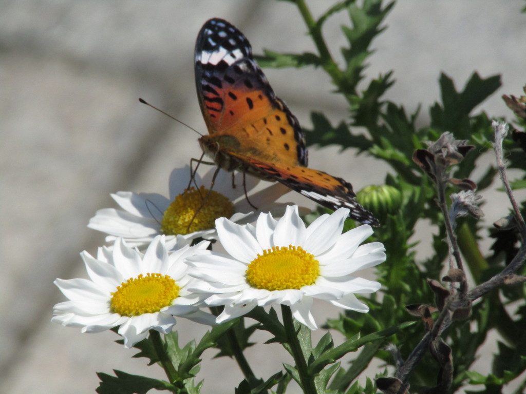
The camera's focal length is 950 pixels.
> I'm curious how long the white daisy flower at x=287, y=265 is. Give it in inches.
Roughly 1.4in.
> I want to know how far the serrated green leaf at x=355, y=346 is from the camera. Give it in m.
Depth: 0.171m.
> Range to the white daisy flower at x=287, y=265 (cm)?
17.4cm, roughly.
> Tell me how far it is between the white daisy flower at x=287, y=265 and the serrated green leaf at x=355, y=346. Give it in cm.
I'd say 1.9cm.
